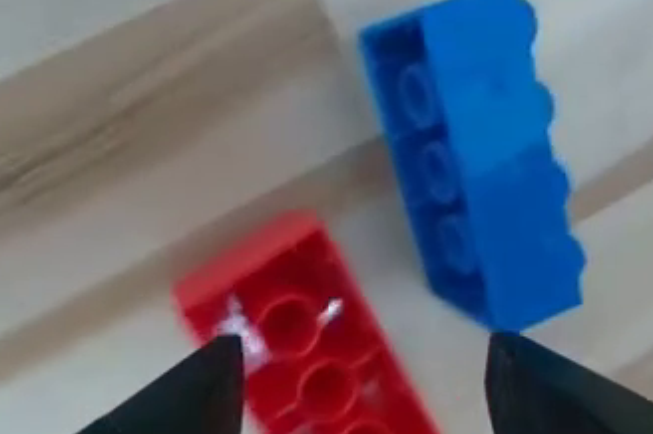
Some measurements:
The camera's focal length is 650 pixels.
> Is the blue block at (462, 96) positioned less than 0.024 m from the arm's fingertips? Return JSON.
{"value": false}
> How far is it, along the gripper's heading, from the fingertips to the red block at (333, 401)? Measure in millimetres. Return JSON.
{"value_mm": 15}
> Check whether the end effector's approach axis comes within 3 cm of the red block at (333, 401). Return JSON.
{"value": true}
